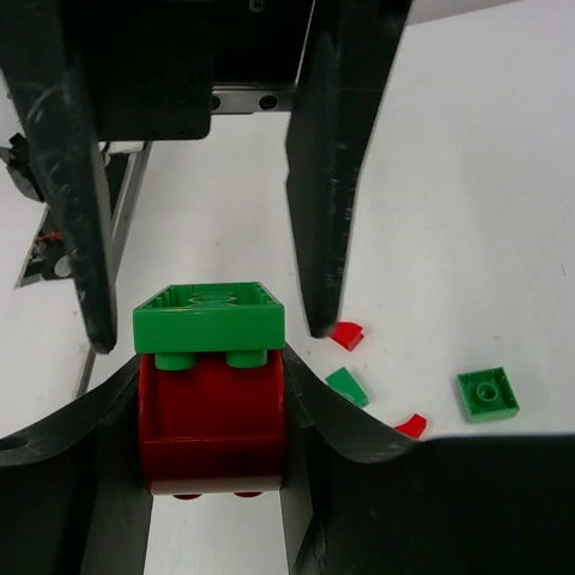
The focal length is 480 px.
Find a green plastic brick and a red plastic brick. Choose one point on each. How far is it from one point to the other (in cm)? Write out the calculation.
Green plastic brick: at (488, 392), depth ≈ 33.6 cm
Red plastic brick: at (346, 334), depth ≈ 39.6 cm
Difference across the image ≈ 9.5 cm
Depth difference = 39.6 - 33.6 = 6.0 cm
Total distance = √(difference across the image² + depth difference²) = √(9.5² + 6.0²) = 11.2 cm
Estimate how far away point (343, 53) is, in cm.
10.9
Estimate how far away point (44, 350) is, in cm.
49.9
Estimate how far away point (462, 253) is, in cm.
41.6
